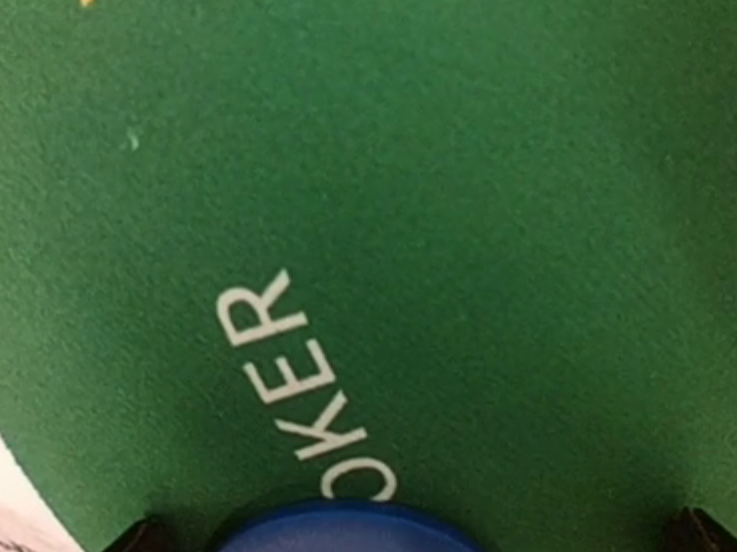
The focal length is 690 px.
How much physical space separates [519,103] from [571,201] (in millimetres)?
13

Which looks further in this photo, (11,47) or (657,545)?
(657,545)

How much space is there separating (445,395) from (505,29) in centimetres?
4.6

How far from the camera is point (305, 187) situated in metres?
0.078

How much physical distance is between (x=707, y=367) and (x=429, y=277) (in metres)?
0.040

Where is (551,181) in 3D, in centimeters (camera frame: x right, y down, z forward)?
(2.1, -1.1, 7.7)

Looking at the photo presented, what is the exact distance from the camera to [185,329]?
3.36 inches

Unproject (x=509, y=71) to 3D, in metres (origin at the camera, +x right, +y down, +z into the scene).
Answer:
(0.015, -0.023, 0.073)

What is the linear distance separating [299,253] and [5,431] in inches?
2.18

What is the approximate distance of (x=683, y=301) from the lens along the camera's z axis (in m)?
0.082

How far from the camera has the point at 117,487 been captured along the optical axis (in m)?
0.095

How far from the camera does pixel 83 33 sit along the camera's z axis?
2.86 inches

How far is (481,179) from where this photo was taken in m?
0.077

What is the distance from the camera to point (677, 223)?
0.078 meters

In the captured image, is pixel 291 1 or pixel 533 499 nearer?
pixel 291 1

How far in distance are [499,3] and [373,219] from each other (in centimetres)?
2.8

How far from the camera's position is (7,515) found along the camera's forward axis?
0.336 ft

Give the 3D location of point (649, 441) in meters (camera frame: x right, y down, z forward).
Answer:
(0.039, 0.024, 0.089)

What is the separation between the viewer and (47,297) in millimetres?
85

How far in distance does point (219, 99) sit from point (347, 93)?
0.015 m
